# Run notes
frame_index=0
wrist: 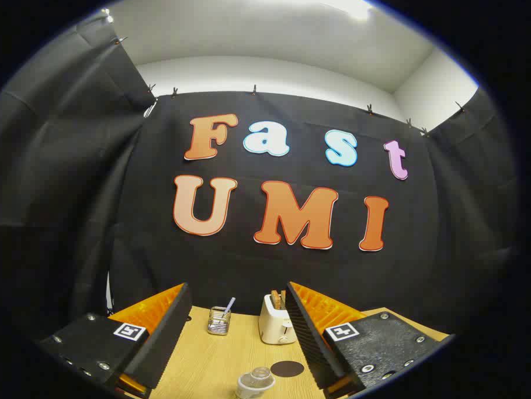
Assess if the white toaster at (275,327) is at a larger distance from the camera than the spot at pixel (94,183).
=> No
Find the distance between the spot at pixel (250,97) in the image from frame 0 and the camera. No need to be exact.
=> 97cm
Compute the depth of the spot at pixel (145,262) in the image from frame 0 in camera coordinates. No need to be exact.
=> 66cm
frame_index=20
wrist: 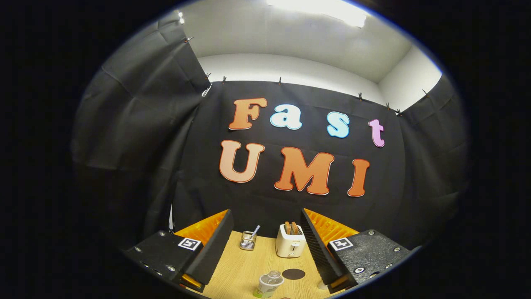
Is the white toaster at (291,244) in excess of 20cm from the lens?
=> Yes
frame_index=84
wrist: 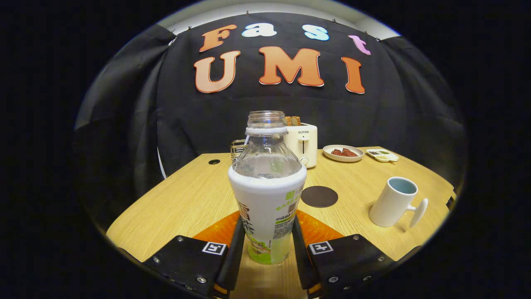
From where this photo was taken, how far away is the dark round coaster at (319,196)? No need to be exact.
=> 26cm
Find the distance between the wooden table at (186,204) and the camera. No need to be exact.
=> 25cm
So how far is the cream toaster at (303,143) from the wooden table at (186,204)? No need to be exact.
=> 36cm
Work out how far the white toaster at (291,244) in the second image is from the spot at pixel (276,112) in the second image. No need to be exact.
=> 88cm
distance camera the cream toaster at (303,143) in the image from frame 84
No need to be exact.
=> 39cm
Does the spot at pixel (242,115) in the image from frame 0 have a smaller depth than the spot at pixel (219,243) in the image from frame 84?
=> No
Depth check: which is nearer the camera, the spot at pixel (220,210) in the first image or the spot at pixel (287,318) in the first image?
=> The spot at pixel (287,318) in the first image
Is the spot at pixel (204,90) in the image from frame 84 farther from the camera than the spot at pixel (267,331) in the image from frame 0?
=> Yes
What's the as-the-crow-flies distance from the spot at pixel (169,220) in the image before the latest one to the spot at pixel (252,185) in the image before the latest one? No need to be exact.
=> 69cm
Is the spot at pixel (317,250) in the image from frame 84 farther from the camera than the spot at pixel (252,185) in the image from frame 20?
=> No
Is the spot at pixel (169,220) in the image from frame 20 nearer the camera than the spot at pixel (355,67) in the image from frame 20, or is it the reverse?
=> The spot at pixel (169,220) in the image from frame 20
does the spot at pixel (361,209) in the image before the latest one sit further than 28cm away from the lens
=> Yes
